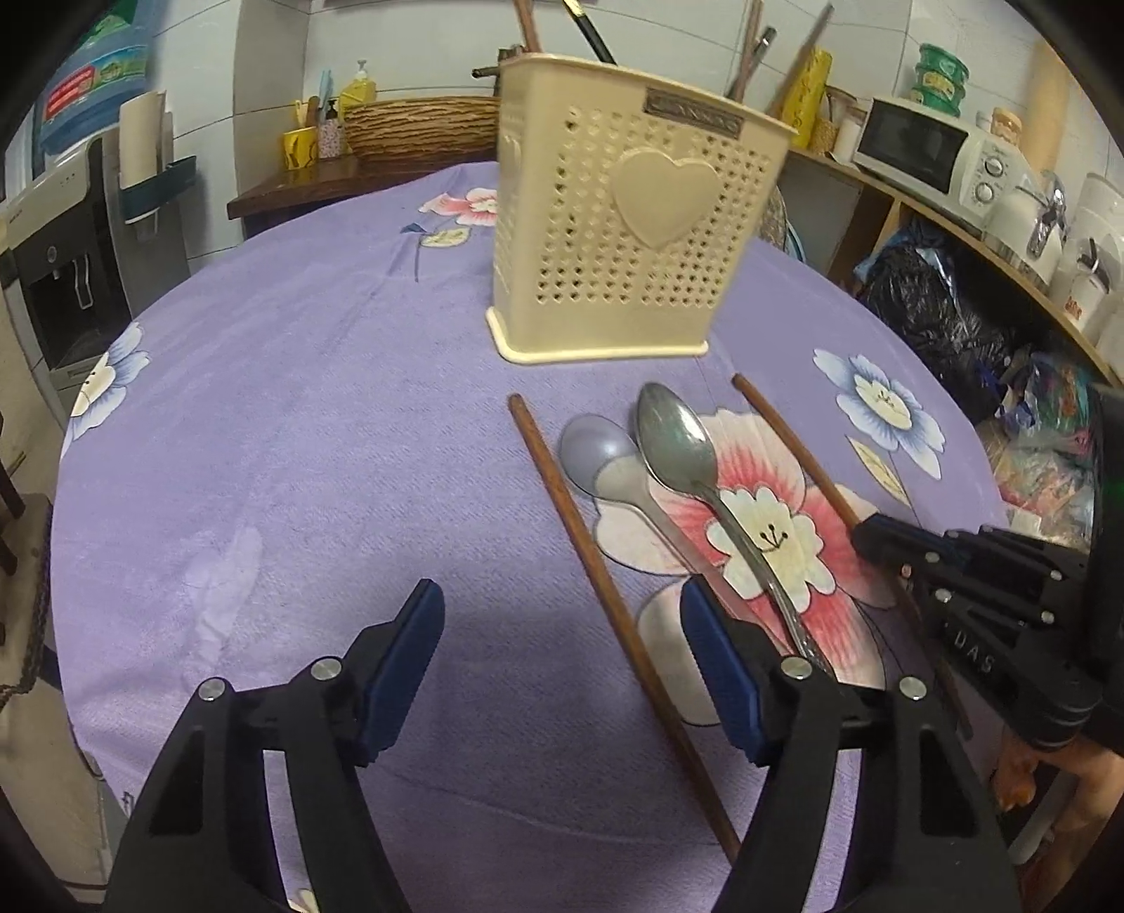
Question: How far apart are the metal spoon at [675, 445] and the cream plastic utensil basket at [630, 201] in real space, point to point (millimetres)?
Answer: 112

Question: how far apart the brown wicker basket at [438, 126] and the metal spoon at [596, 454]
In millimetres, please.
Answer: 757

